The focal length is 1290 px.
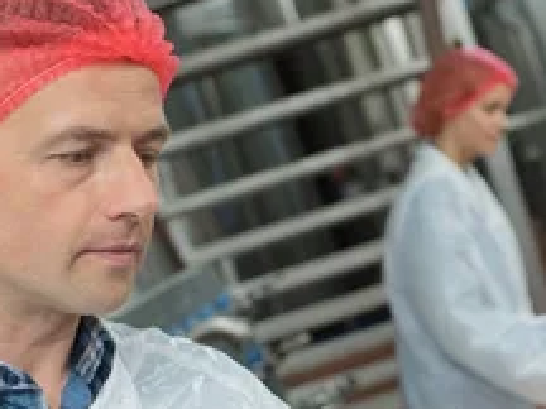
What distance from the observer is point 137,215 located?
1.15 meters

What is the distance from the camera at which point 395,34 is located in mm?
7187

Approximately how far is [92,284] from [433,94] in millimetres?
1919

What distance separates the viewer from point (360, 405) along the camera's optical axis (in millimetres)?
4213

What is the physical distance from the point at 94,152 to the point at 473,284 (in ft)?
5.67

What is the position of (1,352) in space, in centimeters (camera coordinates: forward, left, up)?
(117, 24, -13)

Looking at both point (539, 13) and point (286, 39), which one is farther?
point (539, 13)

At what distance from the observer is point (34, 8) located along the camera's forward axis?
115cm

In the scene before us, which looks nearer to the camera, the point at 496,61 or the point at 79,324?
the point at 79,324

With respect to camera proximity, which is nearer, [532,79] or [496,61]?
[496,61]

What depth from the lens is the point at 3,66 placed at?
3.71 feet

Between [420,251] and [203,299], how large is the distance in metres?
0.65

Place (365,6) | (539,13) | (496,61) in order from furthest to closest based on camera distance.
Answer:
(539,13)
(365,6)
(496,61)

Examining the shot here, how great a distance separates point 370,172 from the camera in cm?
799

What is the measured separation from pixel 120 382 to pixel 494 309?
166 centimetres

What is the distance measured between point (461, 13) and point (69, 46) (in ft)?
10.5

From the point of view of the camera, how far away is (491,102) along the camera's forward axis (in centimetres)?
294

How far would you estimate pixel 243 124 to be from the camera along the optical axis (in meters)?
3.90

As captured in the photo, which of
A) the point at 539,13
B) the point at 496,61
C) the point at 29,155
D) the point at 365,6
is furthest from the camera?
the point at 539,13

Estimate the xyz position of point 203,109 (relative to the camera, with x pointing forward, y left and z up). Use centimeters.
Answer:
(804, 41, 57)

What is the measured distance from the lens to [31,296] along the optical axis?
115cm

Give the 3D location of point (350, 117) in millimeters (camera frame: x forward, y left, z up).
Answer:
(8144, -486, 545)

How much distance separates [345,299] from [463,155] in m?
1.16
